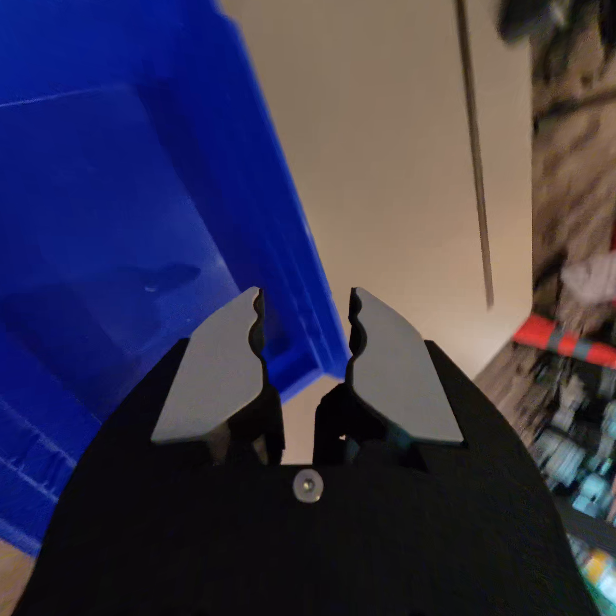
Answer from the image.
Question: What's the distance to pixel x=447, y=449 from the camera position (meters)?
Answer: Approx. 0.060 m

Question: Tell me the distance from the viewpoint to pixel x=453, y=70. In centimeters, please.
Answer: Approx. 33.6 cm

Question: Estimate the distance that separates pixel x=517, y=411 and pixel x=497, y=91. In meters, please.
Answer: Approx. 3.491 m

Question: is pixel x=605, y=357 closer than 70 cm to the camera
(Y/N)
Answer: N

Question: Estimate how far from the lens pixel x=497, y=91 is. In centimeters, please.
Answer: Approx. 38.9 cm

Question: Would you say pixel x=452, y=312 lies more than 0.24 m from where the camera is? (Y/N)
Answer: Y

